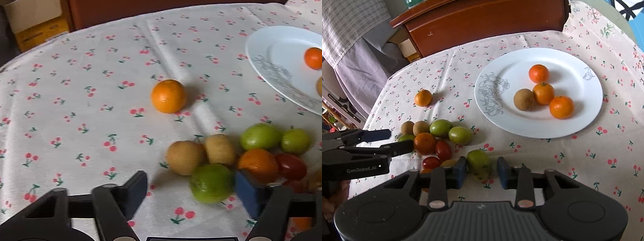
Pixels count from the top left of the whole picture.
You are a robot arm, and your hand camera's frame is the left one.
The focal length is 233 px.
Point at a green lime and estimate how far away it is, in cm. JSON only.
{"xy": [211, 183], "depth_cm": 15.4}
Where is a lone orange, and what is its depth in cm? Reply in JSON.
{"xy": [168, 95], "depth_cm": 20.8}
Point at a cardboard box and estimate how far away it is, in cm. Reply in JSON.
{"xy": [34, 13], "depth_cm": 35.1}
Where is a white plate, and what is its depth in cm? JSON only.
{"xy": [279, 44], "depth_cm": 31.7}
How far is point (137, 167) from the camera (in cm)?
18.4
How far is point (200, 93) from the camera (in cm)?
24.3
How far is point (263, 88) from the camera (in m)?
0.258
